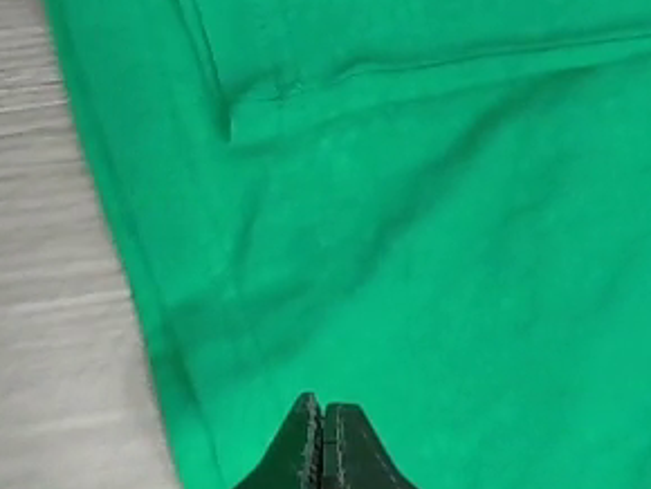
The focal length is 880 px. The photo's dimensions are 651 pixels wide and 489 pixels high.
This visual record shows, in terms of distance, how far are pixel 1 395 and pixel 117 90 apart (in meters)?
0.09

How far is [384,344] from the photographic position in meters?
0.26

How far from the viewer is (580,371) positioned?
0.898 ft

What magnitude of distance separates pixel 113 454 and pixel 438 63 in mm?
143

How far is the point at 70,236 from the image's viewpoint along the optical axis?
0.24 m

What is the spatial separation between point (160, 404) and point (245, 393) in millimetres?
25

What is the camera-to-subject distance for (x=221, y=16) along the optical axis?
8.84 inches

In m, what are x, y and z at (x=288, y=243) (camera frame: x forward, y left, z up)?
(0.244, 0.010, 0.000)

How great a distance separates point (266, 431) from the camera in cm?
25.1

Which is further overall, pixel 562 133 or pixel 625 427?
pixel 625 427

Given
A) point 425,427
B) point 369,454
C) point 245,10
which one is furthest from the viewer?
point 425,427

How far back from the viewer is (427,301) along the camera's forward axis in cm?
25.8

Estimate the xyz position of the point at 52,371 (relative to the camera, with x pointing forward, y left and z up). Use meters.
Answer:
(0.244, 0.075, -0.035)

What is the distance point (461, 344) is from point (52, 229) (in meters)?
0.12

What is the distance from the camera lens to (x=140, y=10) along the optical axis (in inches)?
8.75

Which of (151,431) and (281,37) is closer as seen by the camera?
(281,37)

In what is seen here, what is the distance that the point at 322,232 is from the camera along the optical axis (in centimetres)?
24.5

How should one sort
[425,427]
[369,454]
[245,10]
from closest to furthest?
[369,454] → [245,10] → [425,427]

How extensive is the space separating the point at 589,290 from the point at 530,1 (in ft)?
0.29

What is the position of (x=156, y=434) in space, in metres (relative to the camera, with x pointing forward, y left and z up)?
(0.254, 0.049, -0.055)

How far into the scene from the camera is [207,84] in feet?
0.76

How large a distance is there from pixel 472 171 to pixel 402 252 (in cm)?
3.0

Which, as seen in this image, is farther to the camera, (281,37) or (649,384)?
(649,384)
